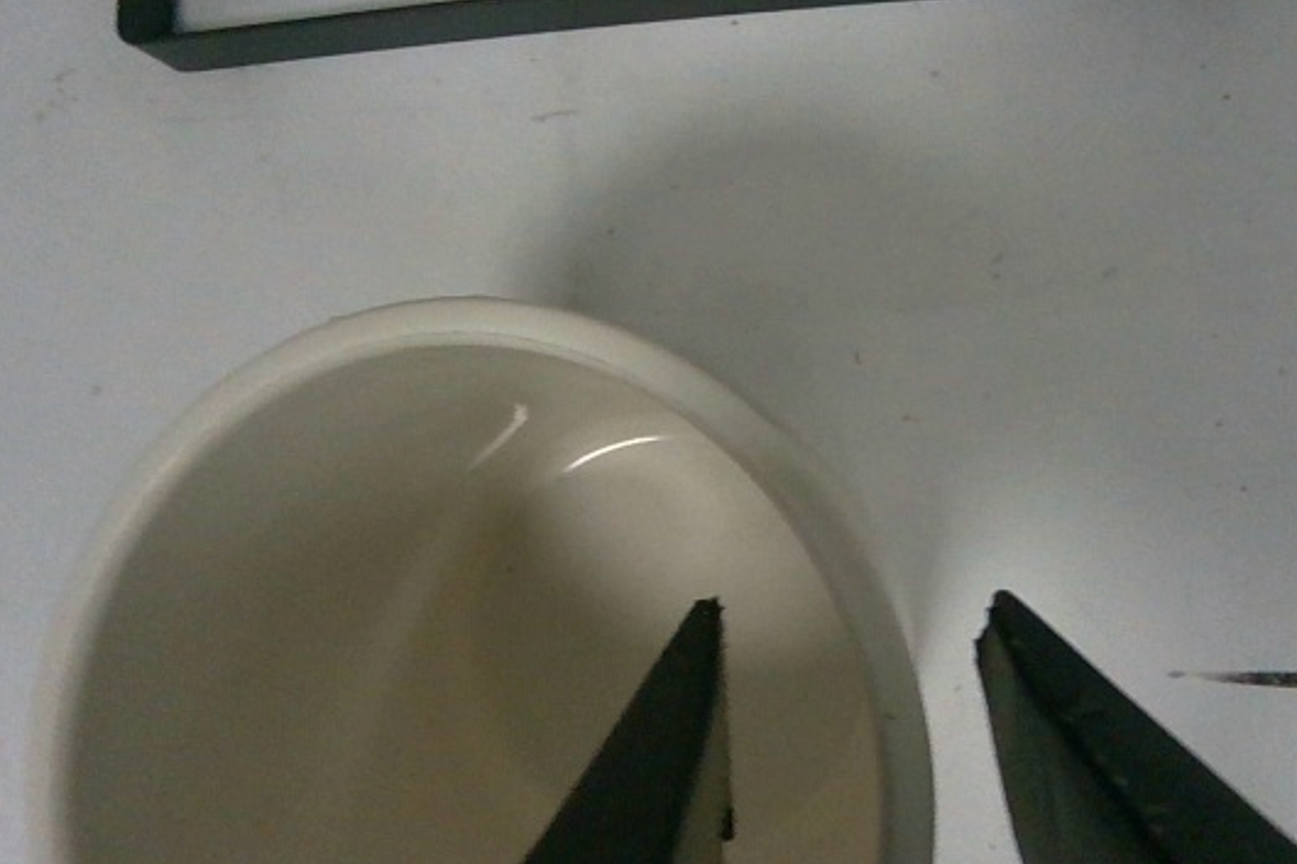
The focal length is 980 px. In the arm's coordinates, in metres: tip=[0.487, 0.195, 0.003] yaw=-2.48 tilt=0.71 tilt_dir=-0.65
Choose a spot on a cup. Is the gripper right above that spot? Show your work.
Cup: at (387, 632)
Where the gripper would land: (806, 614)
Error right in the picture ≈ -0.073 m
Error up in the picture ≈ -0.007 m
Picture right, in the arm's axes = (cos(yaw), sin(yaw)) = (cos(-2.48), sin(-2.48)) = (-0.789, -0.614)
Picture up, in the arm's axes = (-sin(yaw), cos(yaw)) = (0.614, -0.789)
Move = error right × picture right + error up × picture up = -0.073 × (-0.789, -0.614) + (-0.007) × (0.614, -0.789) = (0.053, 0.050) m
Target = tip + move = (0.487, 0.195) + (0.053, 0.050) = (0.540, 0.245) m
Distance to move = √(0.053² + 0.050²) = 0.073 m
Lined up (within 0.02 m)? 0.073 ≥ 0.02, so no
